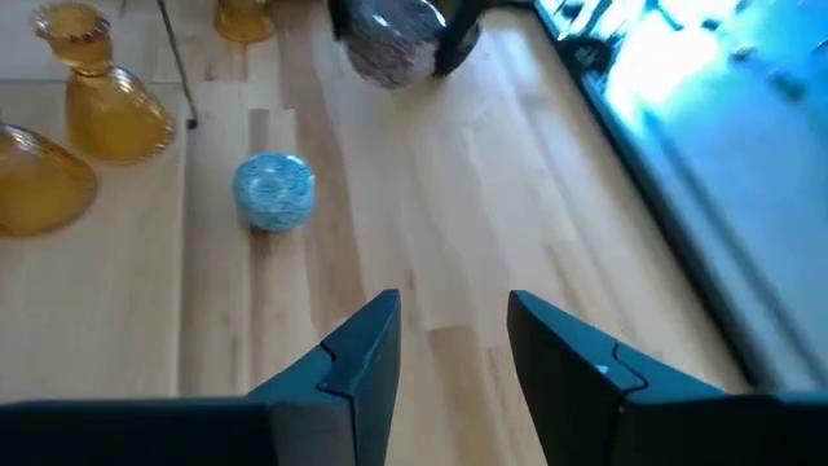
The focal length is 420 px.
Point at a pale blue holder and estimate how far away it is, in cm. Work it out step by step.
Location: (274, 180)
Edge pixels: (233, 192), (313, 192)
Size in pixels = 313 − 233 = 80 px
Real size ≈ 6.0 cm
Depth = focal length × real size / size in pixels = 420 × 6.0 / 80 = 31.5 cm
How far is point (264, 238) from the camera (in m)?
0.348
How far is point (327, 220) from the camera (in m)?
0.371
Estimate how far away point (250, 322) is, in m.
0.309
